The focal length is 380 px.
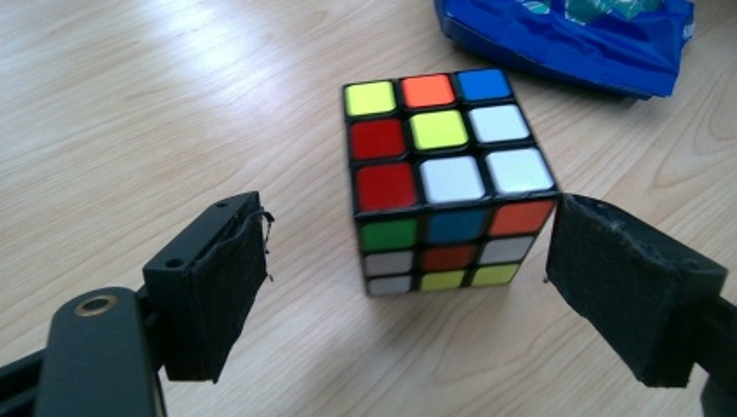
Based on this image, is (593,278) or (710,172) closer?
(593,278)

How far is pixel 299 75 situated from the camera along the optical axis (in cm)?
22.3

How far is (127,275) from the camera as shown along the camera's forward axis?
15.7cm

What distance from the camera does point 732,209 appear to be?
15.4cm

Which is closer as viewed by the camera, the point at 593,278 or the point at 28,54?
the point at 593,278

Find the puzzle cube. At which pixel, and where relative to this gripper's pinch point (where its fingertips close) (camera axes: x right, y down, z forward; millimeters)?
(444, 179), offset (11, -15, -10)

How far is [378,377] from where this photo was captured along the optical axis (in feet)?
0.421

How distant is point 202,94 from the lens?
220 millimetres

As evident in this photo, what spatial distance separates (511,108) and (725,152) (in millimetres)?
142

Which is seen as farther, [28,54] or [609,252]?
[28,54]

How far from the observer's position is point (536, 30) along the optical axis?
0.192 metres

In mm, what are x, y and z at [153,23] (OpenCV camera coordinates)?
(-154, -134, 270)

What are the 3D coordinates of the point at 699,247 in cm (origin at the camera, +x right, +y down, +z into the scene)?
(13.0, 1.5, 14.6)

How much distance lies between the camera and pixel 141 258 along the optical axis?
0.529 feet

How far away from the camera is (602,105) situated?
192mm

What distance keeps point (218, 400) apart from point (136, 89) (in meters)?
0.192

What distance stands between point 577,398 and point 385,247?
0.080 meters

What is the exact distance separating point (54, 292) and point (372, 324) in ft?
0.435
